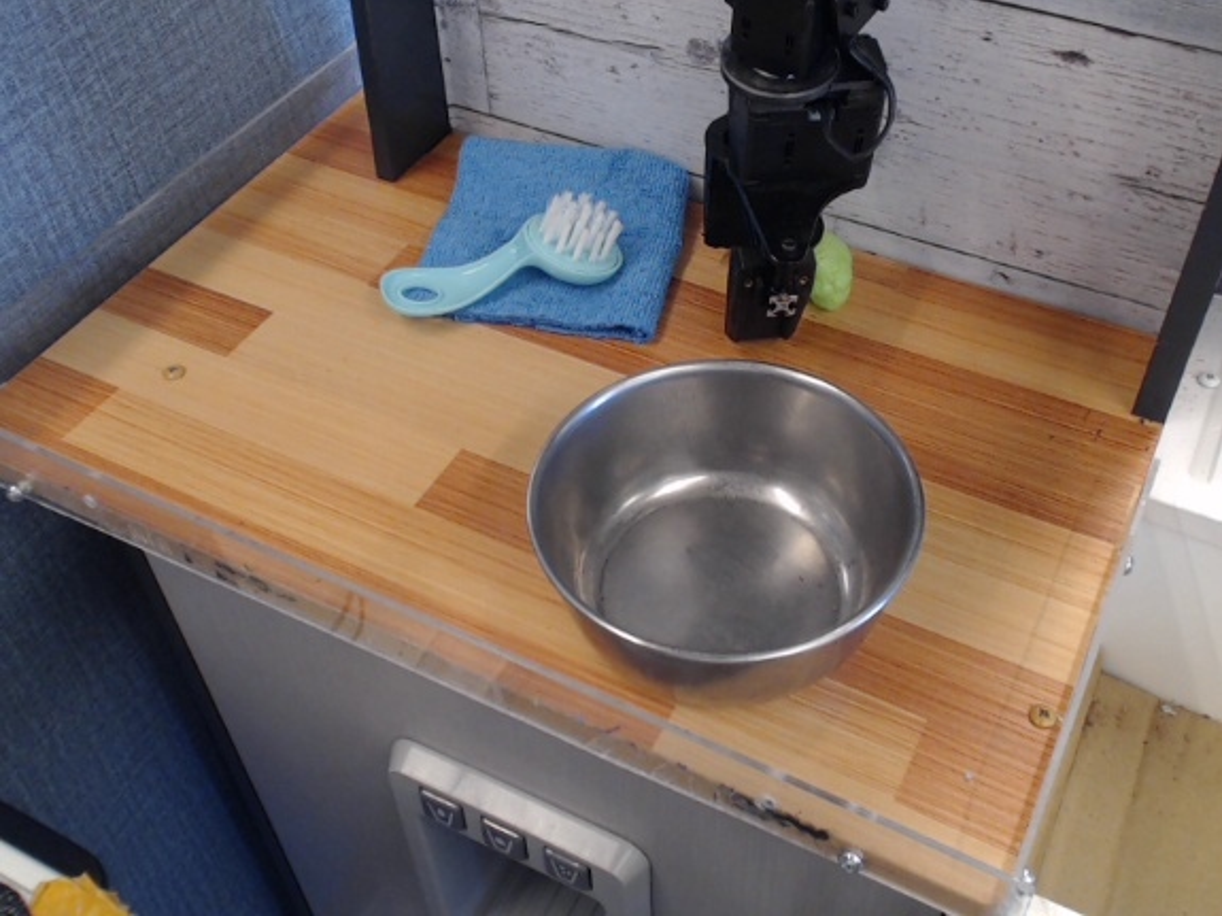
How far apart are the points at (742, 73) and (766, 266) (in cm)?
6.8
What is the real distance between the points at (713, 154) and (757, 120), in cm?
6.5
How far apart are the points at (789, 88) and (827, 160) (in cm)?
4.0
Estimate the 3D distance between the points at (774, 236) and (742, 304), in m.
0.035
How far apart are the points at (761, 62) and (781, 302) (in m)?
0.083
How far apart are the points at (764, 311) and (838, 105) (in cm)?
8.7
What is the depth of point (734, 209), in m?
0.524
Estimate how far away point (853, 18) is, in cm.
41.1
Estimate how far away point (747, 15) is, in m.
0.413
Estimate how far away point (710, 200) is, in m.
0.518
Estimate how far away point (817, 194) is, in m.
0.457
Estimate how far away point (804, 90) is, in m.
0.422
